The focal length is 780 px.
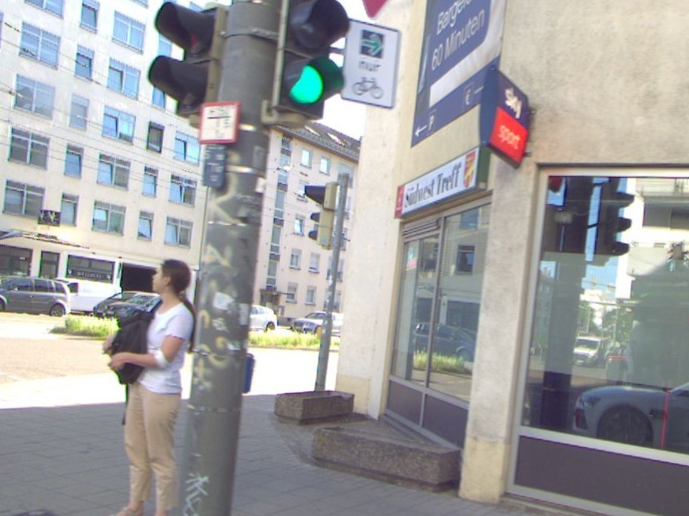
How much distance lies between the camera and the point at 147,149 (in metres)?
52.9

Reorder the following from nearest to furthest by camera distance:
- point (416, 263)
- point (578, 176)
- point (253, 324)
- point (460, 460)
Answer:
point (253, 324), point (578, 176), point (460, 460), point (416, 263)

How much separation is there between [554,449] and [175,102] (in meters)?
3.68

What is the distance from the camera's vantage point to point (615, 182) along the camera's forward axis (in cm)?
612

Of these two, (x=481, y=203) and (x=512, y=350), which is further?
(x=481, y=203)

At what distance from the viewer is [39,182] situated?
46815 millimetres

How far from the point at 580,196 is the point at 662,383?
2055 mm

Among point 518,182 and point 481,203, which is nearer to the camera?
point 518,182

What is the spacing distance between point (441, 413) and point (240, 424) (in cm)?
470

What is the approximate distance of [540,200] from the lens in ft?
20.2

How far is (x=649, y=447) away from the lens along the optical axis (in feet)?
18.5

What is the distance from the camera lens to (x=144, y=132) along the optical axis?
52.6m

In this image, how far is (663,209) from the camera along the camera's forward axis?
585 centimetres

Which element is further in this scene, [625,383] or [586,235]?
[586,235]

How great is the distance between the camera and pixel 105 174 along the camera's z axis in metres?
50.8

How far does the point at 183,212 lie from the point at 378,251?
150ft

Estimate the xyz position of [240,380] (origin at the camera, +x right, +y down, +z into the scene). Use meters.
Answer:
(-0.52, 0.60, 3.99)

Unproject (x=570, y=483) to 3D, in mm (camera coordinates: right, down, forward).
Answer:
(1724, 1648, 5735)

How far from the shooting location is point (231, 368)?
3962mm

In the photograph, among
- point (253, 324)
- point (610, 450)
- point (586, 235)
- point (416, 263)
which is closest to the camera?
point (253, 324)

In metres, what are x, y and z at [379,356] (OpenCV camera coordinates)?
(0.51, 1.34, 10.97)

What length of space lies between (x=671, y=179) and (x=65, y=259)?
47.2 metres

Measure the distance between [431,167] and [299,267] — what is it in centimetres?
5744
